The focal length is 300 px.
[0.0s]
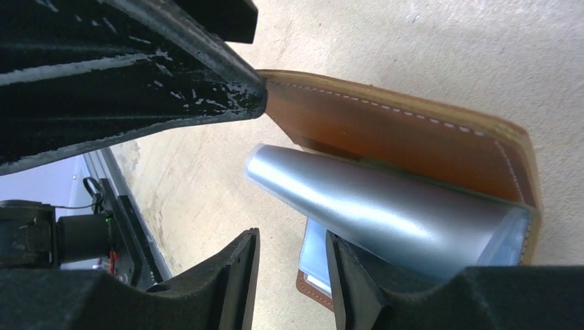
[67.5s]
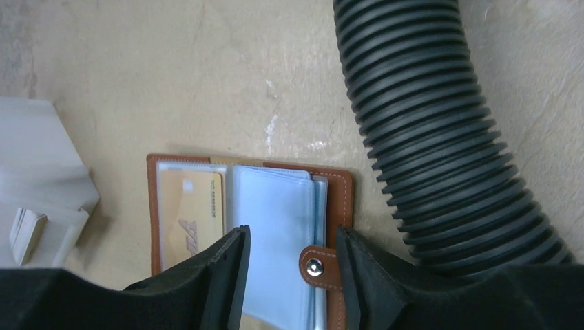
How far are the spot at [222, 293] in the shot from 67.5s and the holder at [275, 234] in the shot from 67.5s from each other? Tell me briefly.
approx 8.3 centimetres
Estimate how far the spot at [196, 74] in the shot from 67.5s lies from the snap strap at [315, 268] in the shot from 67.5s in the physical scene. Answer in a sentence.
It comes to 15.7 centimetres.
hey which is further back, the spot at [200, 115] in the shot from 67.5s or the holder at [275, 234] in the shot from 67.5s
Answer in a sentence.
I'd go with the spot at [200, 115] in the shot from 67.5s.
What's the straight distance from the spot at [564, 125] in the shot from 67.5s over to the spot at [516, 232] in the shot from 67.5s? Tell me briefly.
roughly 4.9 centimetres
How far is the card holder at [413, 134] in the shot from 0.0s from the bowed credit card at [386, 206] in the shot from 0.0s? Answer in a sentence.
It comes to 2.9 centimetres.
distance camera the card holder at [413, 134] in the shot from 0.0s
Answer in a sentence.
It's roughly 7.8 centimetres from the lens.
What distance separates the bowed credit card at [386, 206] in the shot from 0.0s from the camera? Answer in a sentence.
I'd say 9.8 centimetres.
